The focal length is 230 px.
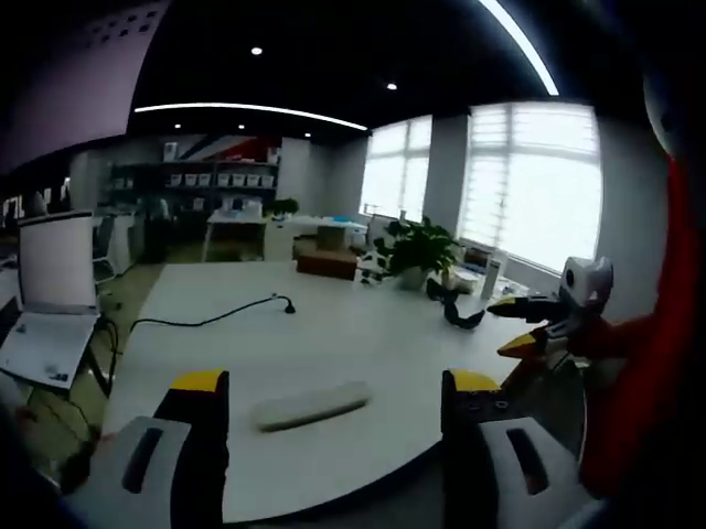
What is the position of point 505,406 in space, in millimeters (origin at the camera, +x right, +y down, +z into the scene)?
(67, 58, 66)

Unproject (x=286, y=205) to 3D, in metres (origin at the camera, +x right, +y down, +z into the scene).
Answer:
(-0.918, -0.982, 3.601)

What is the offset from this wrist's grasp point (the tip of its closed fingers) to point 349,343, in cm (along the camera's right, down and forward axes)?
(1.9, 16.8, 51.8)

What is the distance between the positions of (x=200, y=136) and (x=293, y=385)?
6.421 metres

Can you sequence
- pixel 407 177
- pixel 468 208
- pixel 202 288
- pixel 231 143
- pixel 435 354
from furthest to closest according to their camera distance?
pixel 231 143, pixel 407 177, pixel 468 208, pixel 202 288, pixel 435 354

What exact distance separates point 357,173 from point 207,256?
11.530 ft

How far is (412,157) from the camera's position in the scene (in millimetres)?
3442

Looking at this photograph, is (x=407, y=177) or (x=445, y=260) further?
(x=407, y=177)

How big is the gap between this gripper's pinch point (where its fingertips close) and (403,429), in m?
0.375

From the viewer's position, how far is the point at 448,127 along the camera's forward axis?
2.601 m

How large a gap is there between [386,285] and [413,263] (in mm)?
173

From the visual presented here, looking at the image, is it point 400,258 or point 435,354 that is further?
point 400,258

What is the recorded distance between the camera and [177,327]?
0.547 metres

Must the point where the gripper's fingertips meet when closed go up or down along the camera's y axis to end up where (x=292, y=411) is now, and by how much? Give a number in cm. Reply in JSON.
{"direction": "down", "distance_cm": 23.0}

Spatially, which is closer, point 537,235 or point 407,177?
point 537,235

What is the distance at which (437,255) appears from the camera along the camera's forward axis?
108.5 cm

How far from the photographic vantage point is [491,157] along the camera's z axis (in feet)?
7.007

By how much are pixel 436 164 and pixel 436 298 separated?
2587 mm

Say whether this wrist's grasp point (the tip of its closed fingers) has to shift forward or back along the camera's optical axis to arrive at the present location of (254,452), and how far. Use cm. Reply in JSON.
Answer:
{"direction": "forward", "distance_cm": 14.9}

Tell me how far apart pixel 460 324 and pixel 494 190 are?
2196 millimetres

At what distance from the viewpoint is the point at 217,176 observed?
4.760 metres

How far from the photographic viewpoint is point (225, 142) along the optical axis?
187.55 inches

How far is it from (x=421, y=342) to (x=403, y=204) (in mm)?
3356

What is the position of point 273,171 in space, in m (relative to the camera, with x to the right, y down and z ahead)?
(-1.759, -2.384, 5.334)

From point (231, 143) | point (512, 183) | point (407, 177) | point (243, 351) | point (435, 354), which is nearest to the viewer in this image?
point (243, 351)

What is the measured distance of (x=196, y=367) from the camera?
1.409 feet

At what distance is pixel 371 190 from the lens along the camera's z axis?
447.6 centimetres
